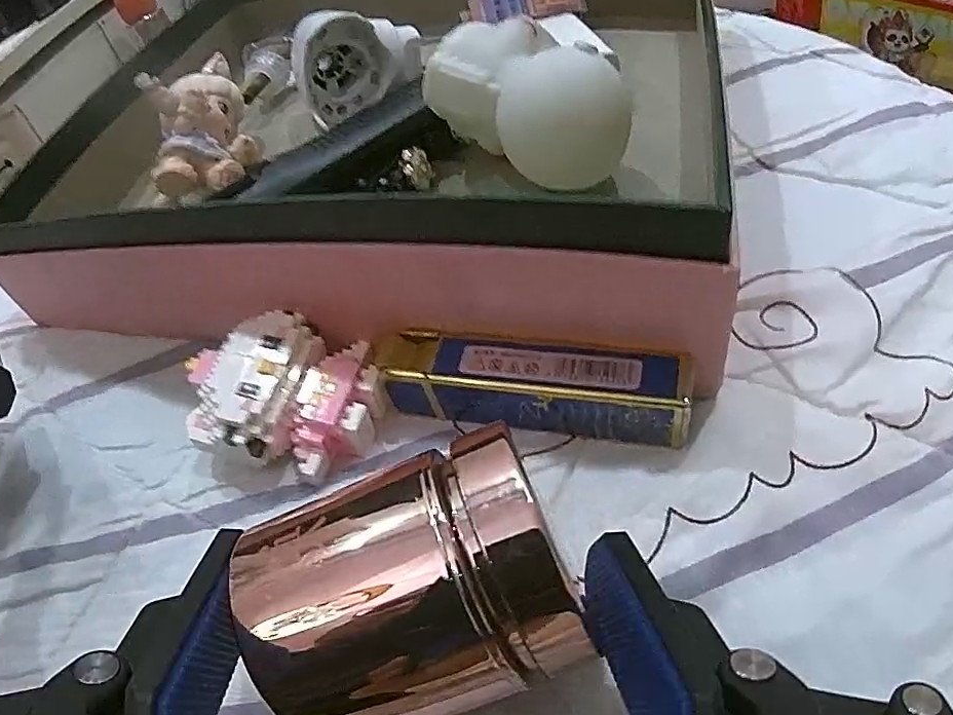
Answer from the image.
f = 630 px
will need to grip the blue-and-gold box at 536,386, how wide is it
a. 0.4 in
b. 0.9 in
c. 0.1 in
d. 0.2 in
b.
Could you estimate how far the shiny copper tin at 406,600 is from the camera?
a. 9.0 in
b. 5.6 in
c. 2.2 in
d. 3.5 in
d.
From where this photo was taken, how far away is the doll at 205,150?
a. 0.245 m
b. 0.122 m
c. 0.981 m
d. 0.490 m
a.
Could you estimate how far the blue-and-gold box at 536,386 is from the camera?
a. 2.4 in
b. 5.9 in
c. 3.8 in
b.
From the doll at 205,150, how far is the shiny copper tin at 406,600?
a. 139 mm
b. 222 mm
b.
